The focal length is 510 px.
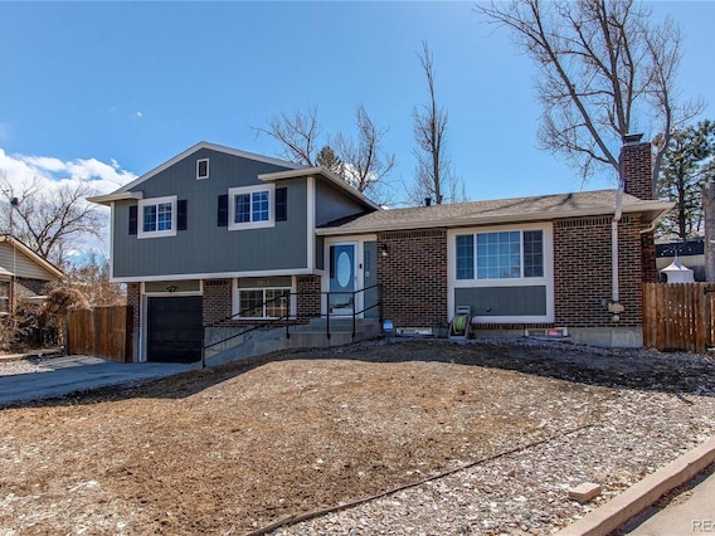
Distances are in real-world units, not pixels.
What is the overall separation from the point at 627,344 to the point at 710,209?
29.2ft

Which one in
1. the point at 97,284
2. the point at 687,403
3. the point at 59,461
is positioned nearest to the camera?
the point at 59,461

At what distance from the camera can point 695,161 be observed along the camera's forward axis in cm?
2588

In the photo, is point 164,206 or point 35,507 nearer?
point 35,507

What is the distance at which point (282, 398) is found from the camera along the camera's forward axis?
635 centimetres

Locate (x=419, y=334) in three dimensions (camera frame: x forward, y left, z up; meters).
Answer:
(12.28, -1.50, -1.59)

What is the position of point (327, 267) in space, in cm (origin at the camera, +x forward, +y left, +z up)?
(1378, 79, 2)

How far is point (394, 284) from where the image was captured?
12723mm

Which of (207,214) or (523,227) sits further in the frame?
(207,214)

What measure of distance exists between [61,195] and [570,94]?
30.3 meters

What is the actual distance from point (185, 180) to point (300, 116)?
1414cm

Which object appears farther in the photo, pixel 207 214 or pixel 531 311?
pixel 207 214

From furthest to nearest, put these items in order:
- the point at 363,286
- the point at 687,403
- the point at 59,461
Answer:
the point at 363,286 > the point at 687,403 > the point at 59,461

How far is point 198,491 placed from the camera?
12.0 ft

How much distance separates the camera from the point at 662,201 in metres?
10.3

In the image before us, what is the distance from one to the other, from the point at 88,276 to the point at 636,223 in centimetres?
2197

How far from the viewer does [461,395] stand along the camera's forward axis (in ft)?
20.2

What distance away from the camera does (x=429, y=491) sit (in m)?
3.68

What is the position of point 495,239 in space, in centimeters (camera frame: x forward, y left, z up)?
(1191, -322, 66)

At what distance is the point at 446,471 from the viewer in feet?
13.3

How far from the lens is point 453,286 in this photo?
12.1 metres

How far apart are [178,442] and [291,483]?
1.59 meters

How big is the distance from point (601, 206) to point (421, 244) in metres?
4.09
